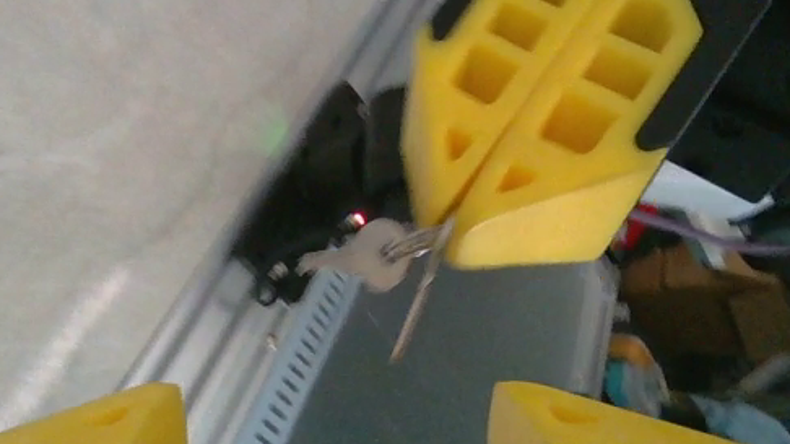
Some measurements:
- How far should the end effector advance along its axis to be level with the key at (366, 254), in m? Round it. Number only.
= 0.04
